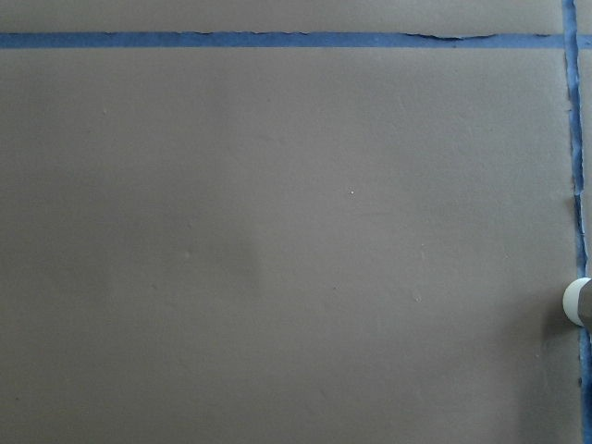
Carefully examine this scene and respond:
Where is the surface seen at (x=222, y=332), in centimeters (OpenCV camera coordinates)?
(-4.6, 6.7, 26.9)

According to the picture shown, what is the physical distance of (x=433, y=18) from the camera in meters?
0.285

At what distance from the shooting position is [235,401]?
268 millimetres

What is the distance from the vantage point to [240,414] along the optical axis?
0.268 meters

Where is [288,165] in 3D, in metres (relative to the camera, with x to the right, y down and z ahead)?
(-0.005, -0.038, 0.275)

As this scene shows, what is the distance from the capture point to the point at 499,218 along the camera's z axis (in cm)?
28.5

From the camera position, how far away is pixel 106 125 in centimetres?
26.7

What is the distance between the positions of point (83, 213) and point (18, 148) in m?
0.056

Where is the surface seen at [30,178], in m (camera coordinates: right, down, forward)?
(-0.163, -0.029, 0.263)

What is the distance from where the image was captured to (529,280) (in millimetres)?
285

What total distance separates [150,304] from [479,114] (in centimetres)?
24.6

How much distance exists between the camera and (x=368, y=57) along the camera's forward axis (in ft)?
0.923

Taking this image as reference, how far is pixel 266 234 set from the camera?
0.273 metres

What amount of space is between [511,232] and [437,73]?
0.116 metres

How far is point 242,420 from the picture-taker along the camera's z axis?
268 mm

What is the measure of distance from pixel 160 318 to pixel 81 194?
9.0 centimetres

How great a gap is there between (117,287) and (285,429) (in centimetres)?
13.7

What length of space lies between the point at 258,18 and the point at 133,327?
210 millimetres
